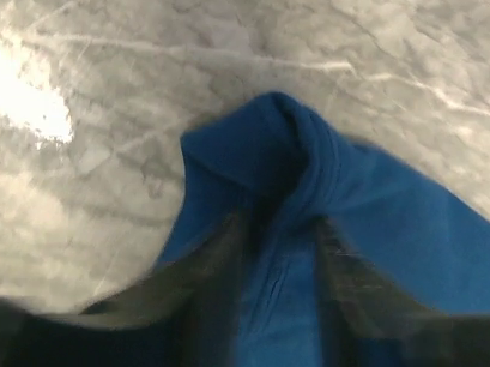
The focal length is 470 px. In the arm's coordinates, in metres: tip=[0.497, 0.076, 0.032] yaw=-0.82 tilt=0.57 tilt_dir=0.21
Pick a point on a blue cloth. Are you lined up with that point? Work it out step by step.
Blue cloth: pixel (272, 160)
Where the gripper would land: (271, 213)
Error right in the image ≈ 0.001 m
Error up in the image ≈ 0.018 m
Image right, in the arm's axes = (cos(yaw), sin(yaw)) = (cos(-0.82), sin(-0.82)) = (0.682, -0.731)
Image up, in the arm's axes = (-sin(yaw), cos(yaw)) = (0.731, 0.682)
Move = error right × image right + error up × image up = 0.001 × (0.682, -0.731) + 0.018 × (0.731, 0.682) = (0.014, 0.012) m
Goal = tip + move = (0.497, 0.076) + (0.014, 0.012) = (0.511, 0.088) m
Length of the move = √(0.014² + 0.012²) = 0.018 m
Lined up (within 0.02 m)? 0.018 < 0.02, so yes
